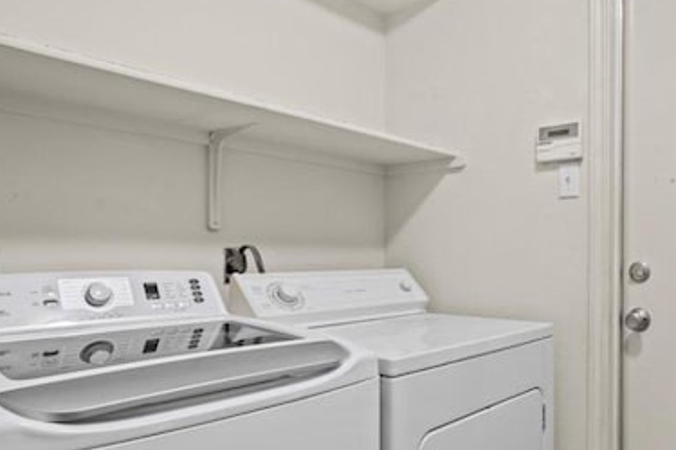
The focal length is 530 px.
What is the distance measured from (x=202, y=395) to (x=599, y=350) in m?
1.29

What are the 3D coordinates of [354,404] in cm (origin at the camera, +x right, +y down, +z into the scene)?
(4, 36, 105)

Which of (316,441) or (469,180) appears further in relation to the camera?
(469,180)

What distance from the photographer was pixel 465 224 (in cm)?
202

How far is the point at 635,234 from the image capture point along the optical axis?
1644 millimetres

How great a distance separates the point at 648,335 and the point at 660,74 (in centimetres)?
87

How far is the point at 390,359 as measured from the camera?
1.15 meters

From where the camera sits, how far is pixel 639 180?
164 cm

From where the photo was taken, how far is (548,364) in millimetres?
1620

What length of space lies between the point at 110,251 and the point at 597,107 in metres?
1.56

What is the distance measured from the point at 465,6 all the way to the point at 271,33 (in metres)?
0.77

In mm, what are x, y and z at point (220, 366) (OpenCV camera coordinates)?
(-198, 250, 962)

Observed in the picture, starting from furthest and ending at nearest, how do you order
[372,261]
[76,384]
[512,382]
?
[372,261], [512,382], [76,384]

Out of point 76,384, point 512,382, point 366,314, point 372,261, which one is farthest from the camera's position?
point 372,261

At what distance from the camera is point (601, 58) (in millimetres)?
1643

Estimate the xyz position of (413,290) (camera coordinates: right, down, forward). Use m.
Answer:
(0.31, 0.26, 2.06)

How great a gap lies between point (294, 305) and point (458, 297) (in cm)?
71

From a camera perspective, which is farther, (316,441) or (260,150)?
(260,150)

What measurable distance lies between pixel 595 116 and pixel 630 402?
3.19 feet

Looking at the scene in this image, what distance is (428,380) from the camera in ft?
3.94

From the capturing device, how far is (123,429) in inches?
30.3

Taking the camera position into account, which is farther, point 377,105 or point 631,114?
point 377,105

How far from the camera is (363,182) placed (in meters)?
2.29
